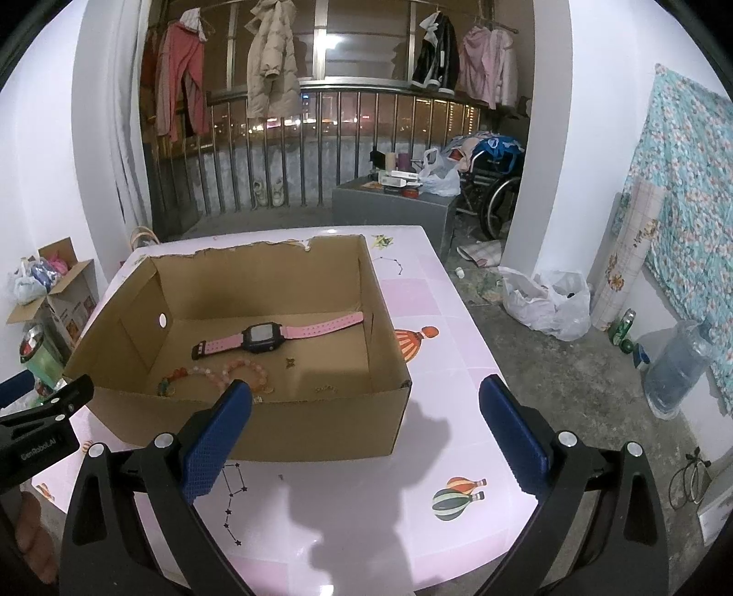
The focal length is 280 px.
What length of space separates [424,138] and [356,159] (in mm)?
582

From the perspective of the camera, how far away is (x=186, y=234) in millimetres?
1791

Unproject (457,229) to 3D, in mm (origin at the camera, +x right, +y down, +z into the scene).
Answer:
(602, -478, 1692)

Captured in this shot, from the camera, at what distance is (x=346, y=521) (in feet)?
0.568

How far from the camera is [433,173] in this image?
114.4 centimetres

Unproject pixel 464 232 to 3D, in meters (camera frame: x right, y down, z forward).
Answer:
(0.641, -0.454, 1.671)

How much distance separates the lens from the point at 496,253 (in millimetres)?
1433

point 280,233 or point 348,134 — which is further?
point 348,134

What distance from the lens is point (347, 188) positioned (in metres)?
1.204

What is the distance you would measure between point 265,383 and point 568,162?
1.265m

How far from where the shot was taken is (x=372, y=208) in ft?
3.854

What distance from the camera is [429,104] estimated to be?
1.763m

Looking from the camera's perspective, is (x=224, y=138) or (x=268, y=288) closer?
(x=268, y=288)

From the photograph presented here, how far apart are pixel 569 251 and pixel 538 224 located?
225 millimetres

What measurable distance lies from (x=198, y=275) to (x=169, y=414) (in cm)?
21.7

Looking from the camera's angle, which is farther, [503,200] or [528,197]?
[503,200]

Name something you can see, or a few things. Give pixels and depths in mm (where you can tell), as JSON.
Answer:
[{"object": "plastic bag", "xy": [550, 298], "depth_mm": 996}, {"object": "watch", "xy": [261, 339], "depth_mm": 312}, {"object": "wheelchair", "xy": [500, 192], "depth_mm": 1385}, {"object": "water jug", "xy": [678, 367]}]

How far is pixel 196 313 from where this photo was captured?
351mm
